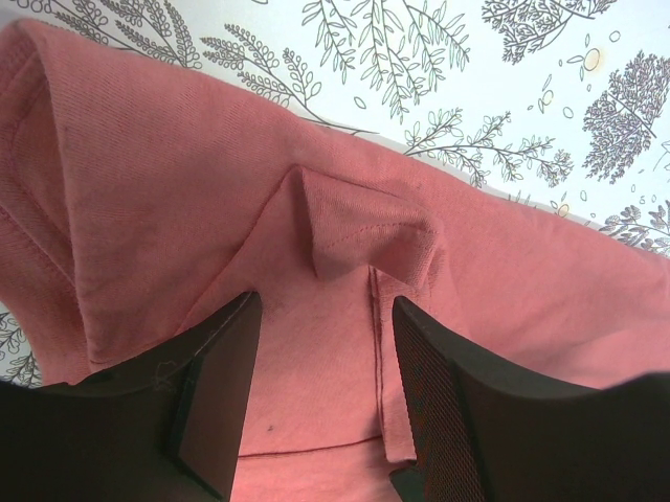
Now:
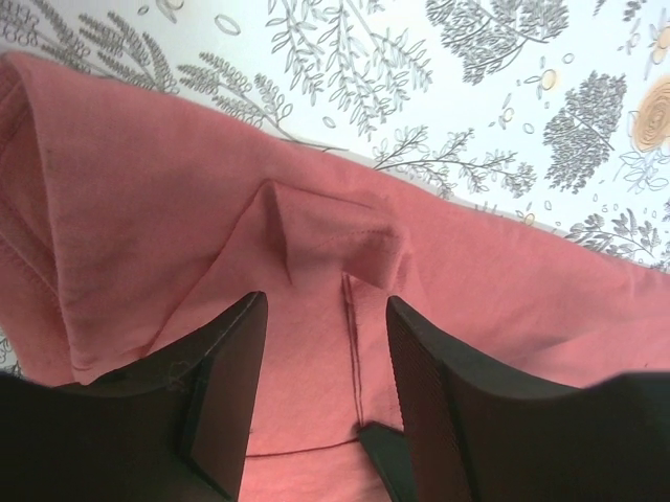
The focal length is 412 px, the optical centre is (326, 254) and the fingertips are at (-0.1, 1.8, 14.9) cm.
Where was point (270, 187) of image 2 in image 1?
[298, 173]
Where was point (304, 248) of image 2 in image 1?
[331, 239]
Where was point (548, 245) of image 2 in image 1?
[582, 238]
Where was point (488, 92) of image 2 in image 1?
[528, 72]
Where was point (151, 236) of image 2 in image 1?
[172, 223]
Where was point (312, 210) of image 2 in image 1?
[341, 199]
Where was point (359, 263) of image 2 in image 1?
[388, 256]
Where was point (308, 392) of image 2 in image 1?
[330, 389]
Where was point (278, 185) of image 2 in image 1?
[307, 171]
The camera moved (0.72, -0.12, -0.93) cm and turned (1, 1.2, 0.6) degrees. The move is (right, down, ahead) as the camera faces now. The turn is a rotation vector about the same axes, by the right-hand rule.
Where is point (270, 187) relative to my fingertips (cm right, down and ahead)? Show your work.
In image 1: (298, 173)
Lens distortion: small
Without the rotation = (298, 173) rotated by (-1, -1.2, -0.6) degrees = (289, 181)
Disparity in x = 289 − 270 = 19 px
Pixels from centre = 289 − 326 = -37 px
Depth = (focal length × move right − pixels from centre × move ahead) ÷ disparity = (412 × 0.72 − (-37) × (-0.93)) ÷ 19 = (296.64 − 34.41) ÷ 19 = 262.23 ÷ 19 = 13.8 cm
Right of the camera = (x − centre x) × depth ÷ focal length = (270 − 326) × 13.8 ÷ 412 = -1.9 cm
Down from the camera = (y − centre y) × depth ÷ focal length = (187 − 254) × 13.8 ÷ 412 = -2.2 cm
From the fingertips = (right, down, depth) − fingertips = (-1.9, -2.2, 13.8) − (-0.1, 1.8, 14.9) = (-1.8, -4.0, -1.1) cm
If I closed now, would that point be between the fingertips? no
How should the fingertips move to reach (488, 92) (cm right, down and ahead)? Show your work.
In image 1: (528, 72)
Lens distortion: small
Without the rotation = (528, 72) rotated by (-1, -1.2, -0.6) degrees = (514, 80)
Disparity in x = 514 − 488 = 26 px
Pixels from centre = 514 − 326 = 188 px
Depth = (focal length × move right − pixels from centre × move ahead) ÷ disparity = (412 × 0.72 − 188 × (-0.93)) ÷ 26 = (296.64 − (-174.84)) ÷ 26 = 471.48 ÷ 26 = 18.1 cm
Right of the camera = (x − centre x) × depth ÷ focal length = (488 − 326) × 18.1 ÷ 412 = 7.1 cm
Down from the camera = (y − centre y) × depth ÷ focal length = (92 − 254) × 18.1 ÷ 412 = -7.1 cm
From the fingertips = (right, down, depth) − fingertips = (7.1, -7.1, 18.1) − (-0.1, 1.8, 14.9) = (7.2, -8.9, 3.2) cm
If I closed now, would that point be between the fingertips? no
